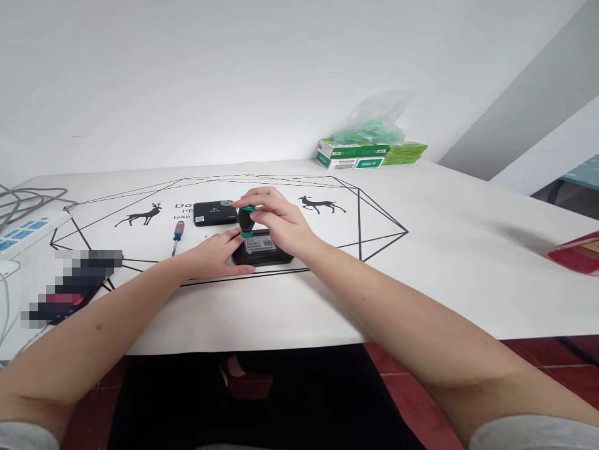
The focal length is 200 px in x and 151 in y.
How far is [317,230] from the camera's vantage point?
1.620 ft

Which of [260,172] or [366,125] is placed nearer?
[260,172]

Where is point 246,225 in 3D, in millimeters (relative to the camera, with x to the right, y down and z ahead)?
(-78, 1, 291)

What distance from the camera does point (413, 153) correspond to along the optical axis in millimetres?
898

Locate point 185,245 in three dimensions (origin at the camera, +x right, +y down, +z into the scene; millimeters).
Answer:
(-233, 59, 365)

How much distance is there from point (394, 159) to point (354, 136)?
0.193 meters

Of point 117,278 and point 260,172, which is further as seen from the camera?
point 260,172

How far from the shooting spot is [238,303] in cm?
29.3

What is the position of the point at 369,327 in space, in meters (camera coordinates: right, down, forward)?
(0.078, 0.167, 0.294)

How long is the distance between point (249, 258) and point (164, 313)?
0.588 feet

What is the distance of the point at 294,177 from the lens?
27.62 inches

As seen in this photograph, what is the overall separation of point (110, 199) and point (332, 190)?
2.260ft

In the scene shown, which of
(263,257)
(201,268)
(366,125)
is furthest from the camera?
(366,125)

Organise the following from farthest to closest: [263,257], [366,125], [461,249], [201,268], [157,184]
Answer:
[366,125], [157,184], [461,249], [263,257], [201,268]

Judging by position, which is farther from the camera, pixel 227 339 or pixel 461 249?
pixel 461 249

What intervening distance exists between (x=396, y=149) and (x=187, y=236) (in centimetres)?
81.7

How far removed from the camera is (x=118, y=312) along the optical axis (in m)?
0.185

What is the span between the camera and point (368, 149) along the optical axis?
80.2 cm

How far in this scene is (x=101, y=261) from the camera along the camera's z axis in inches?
10.93

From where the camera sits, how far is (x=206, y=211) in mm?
442

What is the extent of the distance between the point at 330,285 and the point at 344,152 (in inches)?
25.81

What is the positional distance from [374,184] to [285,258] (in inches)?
19.39

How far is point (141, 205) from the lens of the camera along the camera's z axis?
45.0 cm
